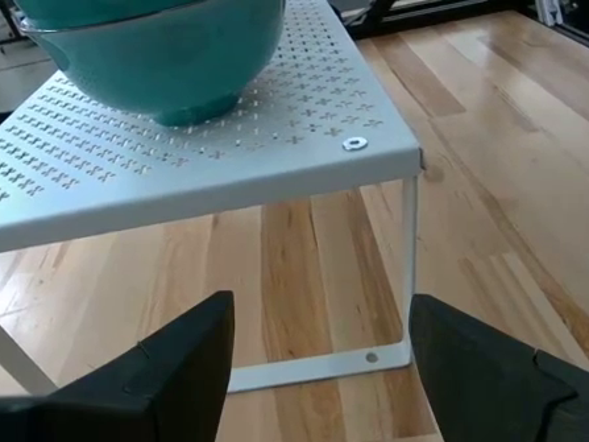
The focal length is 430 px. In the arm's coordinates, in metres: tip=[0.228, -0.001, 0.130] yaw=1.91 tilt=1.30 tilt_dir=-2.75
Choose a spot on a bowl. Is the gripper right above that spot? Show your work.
Bowl: at (166, 63)
Going straight down, the gripper lands: below the picture
Error right in the picture ~ -0.047 m
Error up in the picture ~ 0.088 m
Picture right, in the arm's axes = (cos(yaw), sin(yaw)) = (cos(1.91), sin(1.91)) = (-0.333, 0.943)
Picture up, in the arm's axes = (-sin(yaw), cos(yaw)) = (-0.943, -0.333)
Move = error right * picture right + error up * picture up = -0.047 * (-0.333, 0.943) + 0.088 * (-0.943, -0.333) = (-0.067, -0.074) m
Goal = tip + move = (0.228, -0.001) + (-0.067, -0.074) = (0.161, -0.075) m
Distance to move = sqrt((-0.067)**2 + (-0.074)**2) = 0.100 m
Lined up (within 0.02 m)? 0.100 >= 0.02, so no
